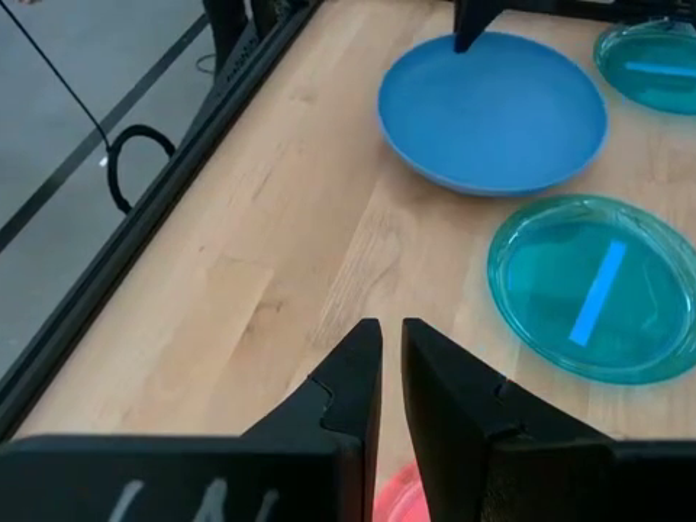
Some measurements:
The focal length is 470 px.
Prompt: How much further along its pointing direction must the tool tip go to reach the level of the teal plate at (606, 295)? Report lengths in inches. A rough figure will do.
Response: Roughly 8 inches.

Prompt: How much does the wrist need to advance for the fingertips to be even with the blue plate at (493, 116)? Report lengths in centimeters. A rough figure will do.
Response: Roughly 37 centimeters.

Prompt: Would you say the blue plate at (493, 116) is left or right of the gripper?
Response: Right.

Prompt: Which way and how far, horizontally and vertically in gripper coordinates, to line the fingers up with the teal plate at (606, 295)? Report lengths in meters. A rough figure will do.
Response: Right by 0.18 meters; down by 0.08 meters.

